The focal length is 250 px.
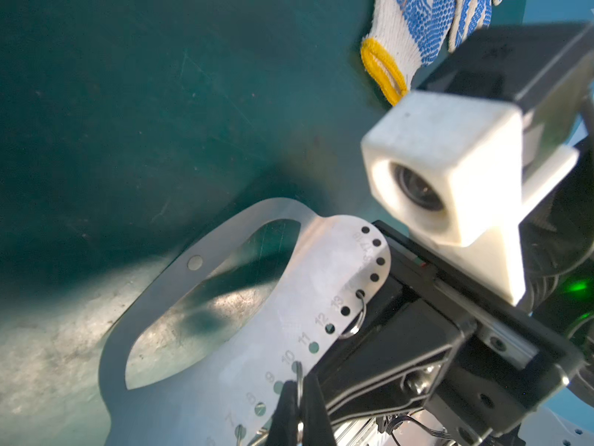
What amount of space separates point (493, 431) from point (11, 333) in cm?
20.3

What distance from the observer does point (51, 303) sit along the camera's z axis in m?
0.100

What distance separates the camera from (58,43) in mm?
95

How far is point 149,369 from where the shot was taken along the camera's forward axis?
128 mm

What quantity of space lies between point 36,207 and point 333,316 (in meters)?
0.127

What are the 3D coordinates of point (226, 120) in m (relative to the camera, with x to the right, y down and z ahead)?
(-0.037, -0.050, 0.137)

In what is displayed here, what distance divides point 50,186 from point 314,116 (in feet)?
0.469

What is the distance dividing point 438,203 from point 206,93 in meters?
0.117

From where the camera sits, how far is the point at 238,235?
151 millimetres

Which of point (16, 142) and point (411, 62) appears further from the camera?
point (411, 62)

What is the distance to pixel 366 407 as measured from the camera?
4.22 inches

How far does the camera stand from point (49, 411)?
0.103 metres

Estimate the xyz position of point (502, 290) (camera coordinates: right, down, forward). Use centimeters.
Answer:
(7.8, 2.4, 9.3)

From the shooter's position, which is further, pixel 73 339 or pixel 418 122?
pixel 73 339

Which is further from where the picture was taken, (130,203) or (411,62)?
(411,62)

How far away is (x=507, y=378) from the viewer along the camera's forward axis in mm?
97

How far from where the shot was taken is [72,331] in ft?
0.346

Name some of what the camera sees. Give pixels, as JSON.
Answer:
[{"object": "keyring", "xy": [362, 318]}, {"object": "small metal ring", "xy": [300, 381]}]
